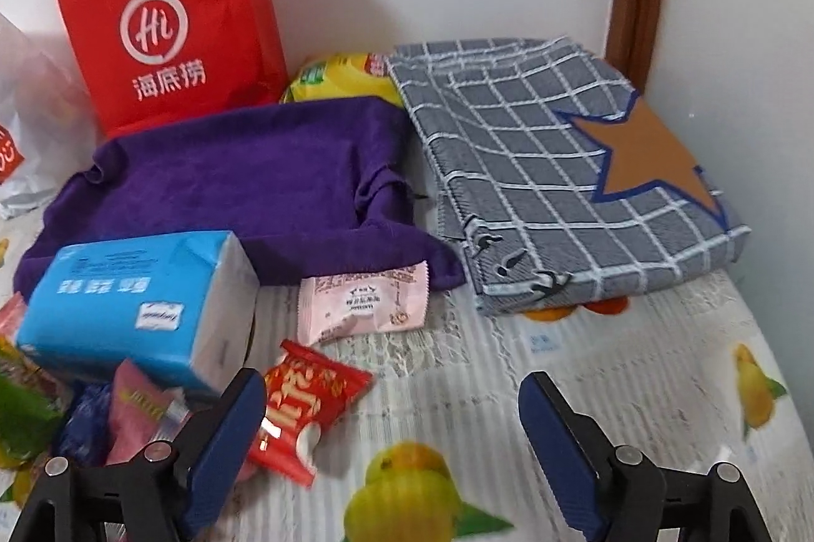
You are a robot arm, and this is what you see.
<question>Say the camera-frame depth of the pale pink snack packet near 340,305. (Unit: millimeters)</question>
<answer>about 211 millimeters</answer>
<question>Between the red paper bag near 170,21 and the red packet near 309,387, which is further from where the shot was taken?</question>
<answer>the red paper bag</answer>
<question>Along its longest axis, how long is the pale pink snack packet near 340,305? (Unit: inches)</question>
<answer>about 3.0 inches</answer>
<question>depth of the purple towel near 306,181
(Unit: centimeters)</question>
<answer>about 31.3 centimeters</answer>
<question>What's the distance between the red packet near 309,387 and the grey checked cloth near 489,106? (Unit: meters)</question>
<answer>about 0.303 meters</answer>
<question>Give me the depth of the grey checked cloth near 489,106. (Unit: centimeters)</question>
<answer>about 34.1 centimeters</answer>
